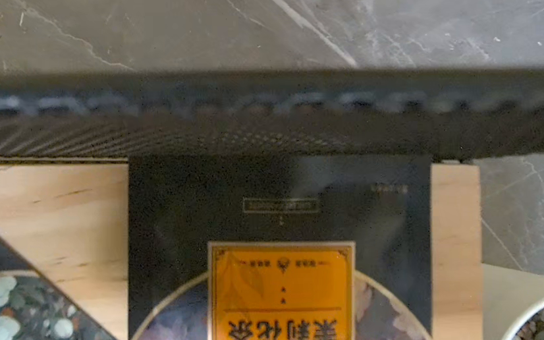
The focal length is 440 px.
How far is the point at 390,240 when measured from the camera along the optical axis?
127mm

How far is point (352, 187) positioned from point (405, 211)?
0.02m

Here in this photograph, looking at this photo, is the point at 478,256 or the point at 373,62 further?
the point at 373,62

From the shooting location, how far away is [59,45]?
0.861 ft

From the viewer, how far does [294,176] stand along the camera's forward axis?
12.0 centimetres

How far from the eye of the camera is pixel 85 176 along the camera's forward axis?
4.47 inches

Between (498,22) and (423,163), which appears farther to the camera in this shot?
(498,22)

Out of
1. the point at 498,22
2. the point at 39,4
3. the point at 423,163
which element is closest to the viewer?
the point at 423,163

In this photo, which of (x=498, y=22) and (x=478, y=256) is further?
(x=498, y=22)

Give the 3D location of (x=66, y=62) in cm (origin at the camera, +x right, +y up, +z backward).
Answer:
(-13.3, 6.5, -26.5)

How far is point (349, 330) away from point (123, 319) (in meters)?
0.06

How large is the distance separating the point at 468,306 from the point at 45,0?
0.885 ft

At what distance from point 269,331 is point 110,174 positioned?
0.185 ft

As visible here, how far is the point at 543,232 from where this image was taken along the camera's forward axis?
12.96 inches

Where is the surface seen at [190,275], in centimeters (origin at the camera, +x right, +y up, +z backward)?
(-2.2, -2.5, -11.8)

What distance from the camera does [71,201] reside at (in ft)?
0.37

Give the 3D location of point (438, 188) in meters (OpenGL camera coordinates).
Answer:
(0.044, -0.004, -0.133)

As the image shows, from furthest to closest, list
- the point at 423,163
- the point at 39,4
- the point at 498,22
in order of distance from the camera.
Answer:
the point at 498,22, the point at 39,4, the point at 423,163

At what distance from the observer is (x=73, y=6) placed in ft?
0.86

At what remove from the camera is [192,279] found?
0.12 metres

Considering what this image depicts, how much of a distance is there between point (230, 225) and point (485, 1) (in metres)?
0.27

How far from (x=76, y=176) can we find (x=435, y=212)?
0.10 metres

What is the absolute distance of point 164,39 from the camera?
0.28 metres
